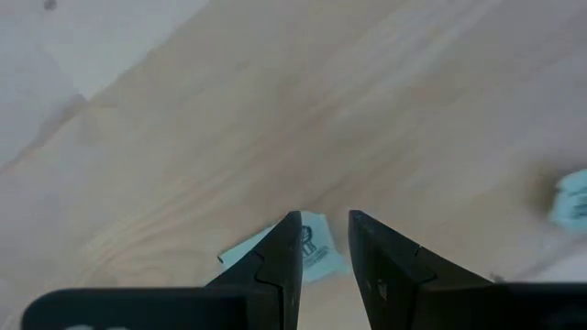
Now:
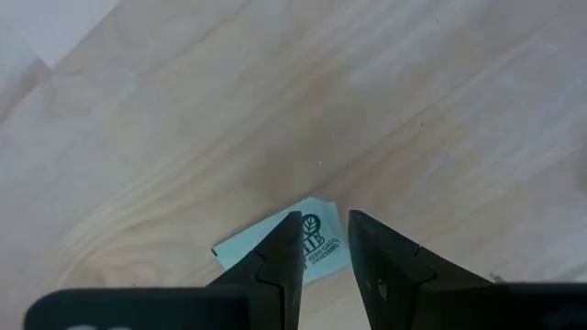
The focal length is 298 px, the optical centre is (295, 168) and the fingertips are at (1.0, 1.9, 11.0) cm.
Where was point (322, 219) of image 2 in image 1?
[314, 229]
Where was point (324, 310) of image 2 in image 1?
[317, 311]
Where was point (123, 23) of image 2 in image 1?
[154, 67]
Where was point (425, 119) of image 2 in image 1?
[407, 140]
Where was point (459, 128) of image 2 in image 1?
[436, 147]
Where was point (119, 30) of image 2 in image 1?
[150, 73]
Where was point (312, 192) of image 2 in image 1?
[305, 206]
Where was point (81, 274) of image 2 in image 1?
[98, 280]
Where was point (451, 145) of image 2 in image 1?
[428, 162]
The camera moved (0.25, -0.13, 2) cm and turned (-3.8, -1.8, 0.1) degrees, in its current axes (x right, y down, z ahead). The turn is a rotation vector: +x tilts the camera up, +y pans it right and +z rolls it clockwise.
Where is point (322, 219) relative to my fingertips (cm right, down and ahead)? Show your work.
In image 1: (314, 229)
Lens distortion: small
Corrected for the turn = (314, 229) rotated by (3.8, 1.8, -0.1) degrees = (323, 209)
Parallax in y = 209 - 219 = -10 px
Pixels from centre = 209 - 168 = 41 px
Depth = (focal length * move down - pixels from centre * move ahead) / parallax = (298 * (-0.13) - 41 * 2) / (-10) = (-38.74 - 82) / (-10) = -120.74 / (-10) = 12.1 cm
Right of the camera = (x - centre x) * depth / focal length = (322 - 295) * 12.1 / 298 = 1.1 cm
Down from the camera = (y - centre y) * depth / focal length = (219 - 168) * 12.1 / 298 = 2.1 cm
From the fingertips = (right, down, depth) - fingertips = (1.1, 2.1, 12.1) - (1.0, 1.9, 11.0) = (0.1, 0.2, 1.1) cm
If I closed now, would that point be between the fingertips? maybe
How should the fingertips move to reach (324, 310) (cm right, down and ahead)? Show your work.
In image 1: (317, 311)
Lens distortion: small
Corrected for the turn = (317, 311) rotated by (3.8, 1.8, -0.1) degrees = (326, 288)
Parallax in y = 288 - 310 = -22 px
Pixels from centre = 288 - 168 = 120 px
Depth = (focal length * move down - pixels from centre * move ahead) / parallax = (298 * (-0.13) - 120 * 2) / (-22) = (-38.74 - 240) / (-22) = -278.74 / (-22) = 12.7 cm
Right of the camera = (x - centre x) * depth / focal length = (324 - 295) * 12.7 / 298 = 1.2 cm
Down from the camera = (y - centre y) * depth / focal length = (310 - 168) * 12.7 / 298 = 6.1 cm
From the fingertips = (right, down, depth) - fingertips = (1.2, 6.1, 12.7) - (1.0, 1.9, 11.0) = (0.2, 4.2, 1.7) cm
If I closed now, would that point be between the fingertips? no
